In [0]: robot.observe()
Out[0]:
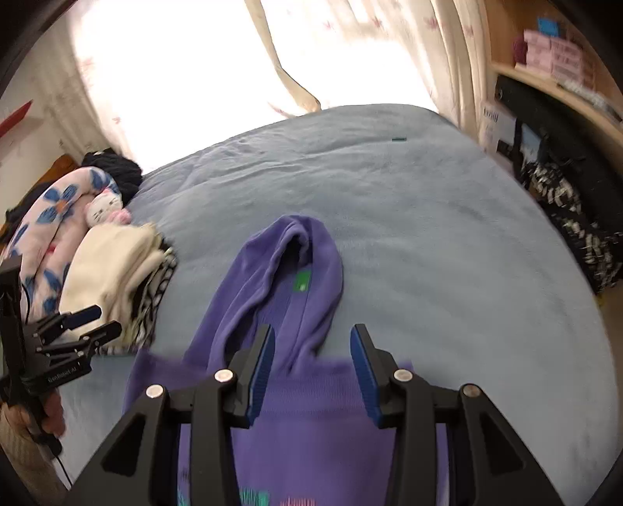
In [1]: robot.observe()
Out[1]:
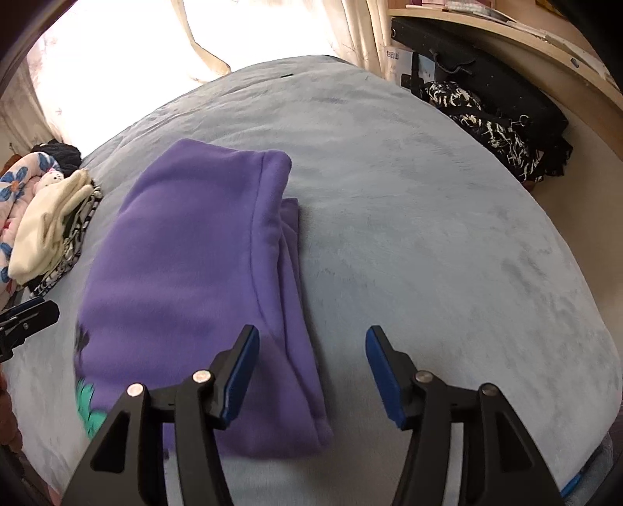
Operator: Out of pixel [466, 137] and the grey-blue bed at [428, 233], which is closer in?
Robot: The grey-blue bed at [428, 233] is closest.
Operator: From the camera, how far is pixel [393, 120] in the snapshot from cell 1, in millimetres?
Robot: The depth is 344 mm.
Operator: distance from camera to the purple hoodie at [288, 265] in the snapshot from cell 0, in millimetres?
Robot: About 369 mm from the camera.
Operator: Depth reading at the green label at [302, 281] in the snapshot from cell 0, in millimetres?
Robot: Depth: 345 mm.
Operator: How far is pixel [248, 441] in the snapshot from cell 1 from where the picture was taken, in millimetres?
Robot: 104 mm or so.
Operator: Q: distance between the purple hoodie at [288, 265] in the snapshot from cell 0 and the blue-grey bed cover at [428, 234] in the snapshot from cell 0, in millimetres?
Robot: Looks like 239 mm.
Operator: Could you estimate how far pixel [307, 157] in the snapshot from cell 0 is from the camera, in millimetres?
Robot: 598 mm.
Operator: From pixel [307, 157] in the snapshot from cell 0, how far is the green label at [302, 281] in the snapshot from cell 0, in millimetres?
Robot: About 407 mm apart.
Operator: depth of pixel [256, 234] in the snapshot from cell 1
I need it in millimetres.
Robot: About 169 mm.
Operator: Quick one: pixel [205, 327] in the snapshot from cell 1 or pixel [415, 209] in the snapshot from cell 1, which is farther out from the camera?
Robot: Farther: pixel [415, 209] in the snapshot from cell 1
